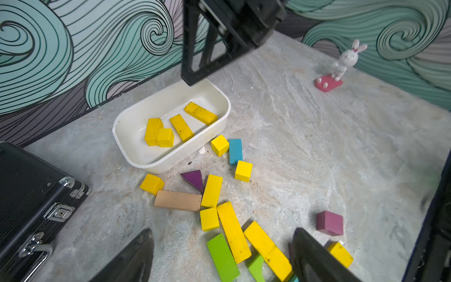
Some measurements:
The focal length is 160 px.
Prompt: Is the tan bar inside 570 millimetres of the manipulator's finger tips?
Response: Yes

